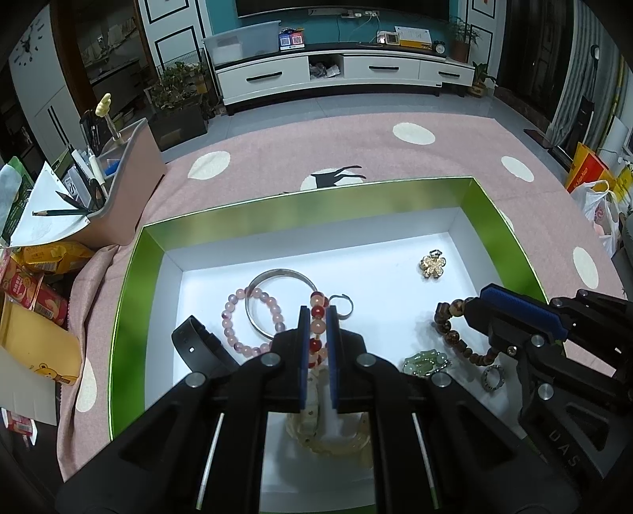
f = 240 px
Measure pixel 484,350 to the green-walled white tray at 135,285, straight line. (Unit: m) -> 0.277
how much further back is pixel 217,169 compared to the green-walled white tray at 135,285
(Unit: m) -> 0.174
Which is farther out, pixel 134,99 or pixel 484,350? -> pixel 134,99
